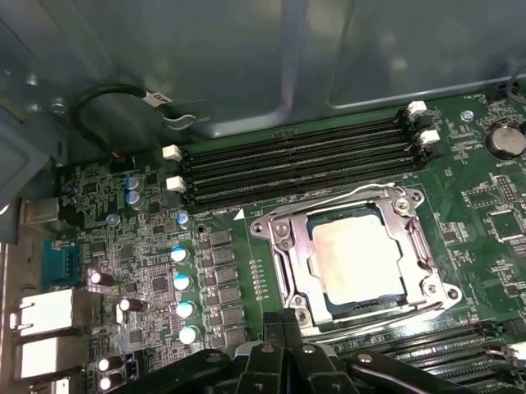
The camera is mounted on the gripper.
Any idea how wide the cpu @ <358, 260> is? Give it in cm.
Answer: 4.5 centimeters
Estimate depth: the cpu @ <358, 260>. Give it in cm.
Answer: 17.1 centimeters
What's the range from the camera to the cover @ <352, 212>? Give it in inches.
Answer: 7.3 inches
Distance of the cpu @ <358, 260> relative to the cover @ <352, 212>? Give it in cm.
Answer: 2.9 centimeters
